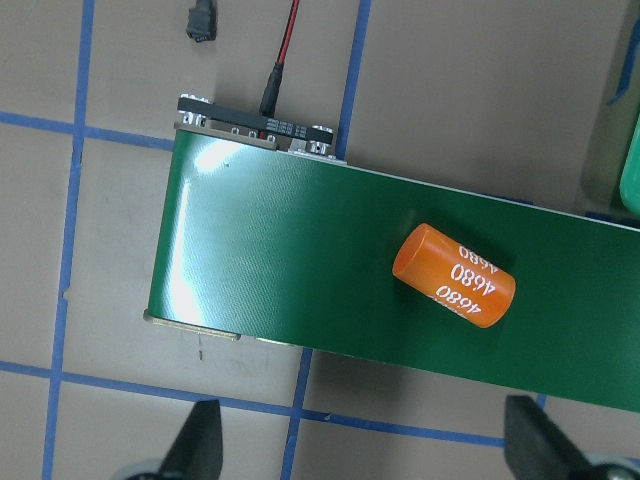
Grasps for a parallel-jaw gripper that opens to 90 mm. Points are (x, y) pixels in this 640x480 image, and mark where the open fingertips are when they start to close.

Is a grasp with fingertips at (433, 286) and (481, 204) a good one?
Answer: No

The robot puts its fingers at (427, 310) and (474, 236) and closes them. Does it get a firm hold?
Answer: Yes

